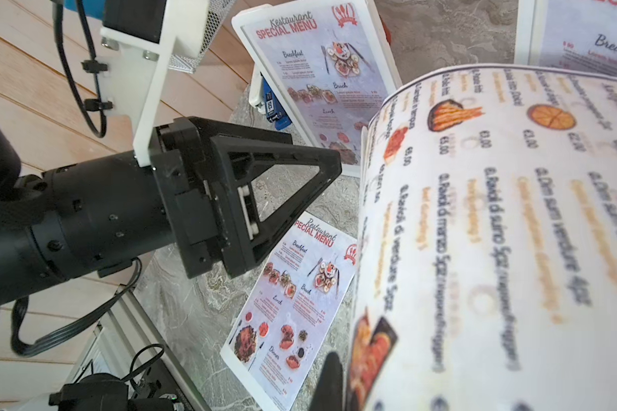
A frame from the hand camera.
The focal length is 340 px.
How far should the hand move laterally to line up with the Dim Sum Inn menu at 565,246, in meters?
right by 0.052

